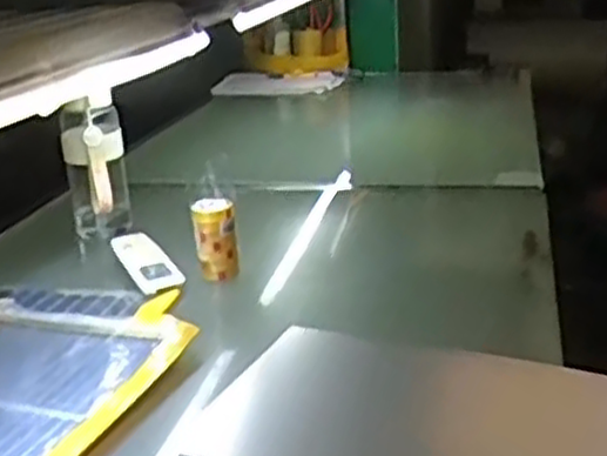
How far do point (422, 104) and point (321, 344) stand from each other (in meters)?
2.061

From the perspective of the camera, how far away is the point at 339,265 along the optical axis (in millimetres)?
1666

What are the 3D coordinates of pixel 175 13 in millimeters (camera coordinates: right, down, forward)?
(-188, -315, 1269)

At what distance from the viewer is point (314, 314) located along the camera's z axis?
69.45 inches

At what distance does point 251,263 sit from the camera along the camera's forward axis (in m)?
1.725

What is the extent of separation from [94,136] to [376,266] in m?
0.619

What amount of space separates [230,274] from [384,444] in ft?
1.017

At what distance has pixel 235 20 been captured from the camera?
1568mm

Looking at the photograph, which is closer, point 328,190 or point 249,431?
point 249,431

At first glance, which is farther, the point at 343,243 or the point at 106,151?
the point at 343,243

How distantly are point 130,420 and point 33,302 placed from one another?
332 millimetres

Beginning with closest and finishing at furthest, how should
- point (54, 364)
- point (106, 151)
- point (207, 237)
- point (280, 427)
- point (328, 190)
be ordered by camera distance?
point (54, 364) → point (280, 427) → point (207, 237) → point (106, 151) → point (328, 190)

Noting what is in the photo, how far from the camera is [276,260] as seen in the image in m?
1.718

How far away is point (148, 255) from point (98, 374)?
320 millimetres

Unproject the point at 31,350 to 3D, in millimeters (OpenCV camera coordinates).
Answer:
(-285, 129, 911)

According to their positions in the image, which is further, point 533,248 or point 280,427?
point 533,248

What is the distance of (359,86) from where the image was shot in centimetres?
286.8

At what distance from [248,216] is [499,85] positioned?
137.6 cm

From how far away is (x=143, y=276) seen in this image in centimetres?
109.1

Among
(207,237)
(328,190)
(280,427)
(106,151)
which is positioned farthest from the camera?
(328,190)

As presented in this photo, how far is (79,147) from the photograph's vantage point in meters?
1.241

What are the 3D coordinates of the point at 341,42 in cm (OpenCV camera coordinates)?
(12.6, -61.8, 286.9)

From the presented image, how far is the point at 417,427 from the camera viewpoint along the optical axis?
0.906 metres
